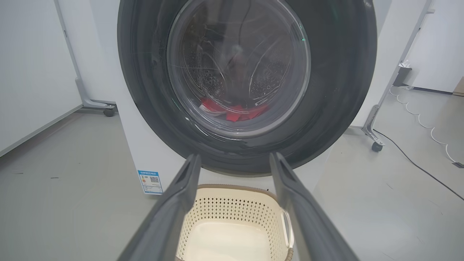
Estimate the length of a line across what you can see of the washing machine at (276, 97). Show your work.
True size ≈ 49.3 cm
Opposite edges: (116, 97), (364, 97)
Apparent size = 364 - 116 = 248 px
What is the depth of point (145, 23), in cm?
30.6
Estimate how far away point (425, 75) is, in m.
2.063
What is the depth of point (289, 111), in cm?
39.5
